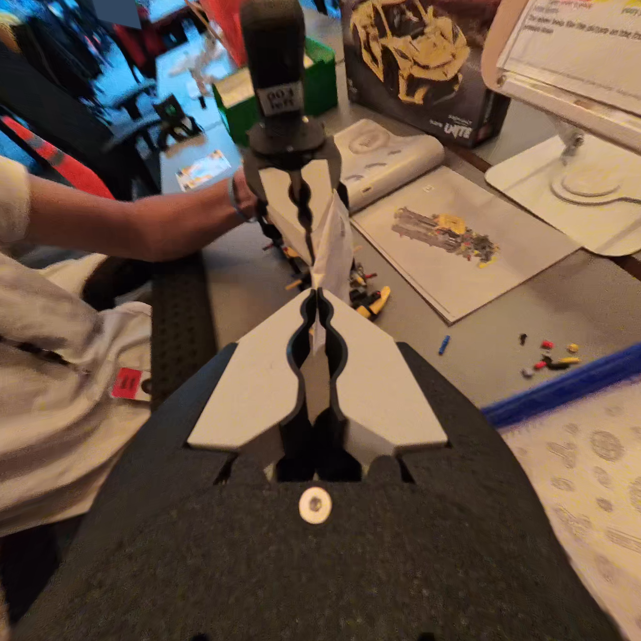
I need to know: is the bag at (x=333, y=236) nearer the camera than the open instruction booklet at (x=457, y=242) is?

Yep.

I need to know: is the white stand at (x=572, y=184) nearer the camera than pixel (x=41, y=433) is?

Nope.

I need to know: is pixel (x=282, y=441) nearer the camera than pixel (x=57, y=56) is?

Yep.

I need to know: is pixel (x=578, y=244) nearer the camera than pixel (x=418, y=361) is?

Nope.

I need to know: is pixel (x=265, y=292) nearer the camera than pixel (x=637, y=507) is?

Nope.

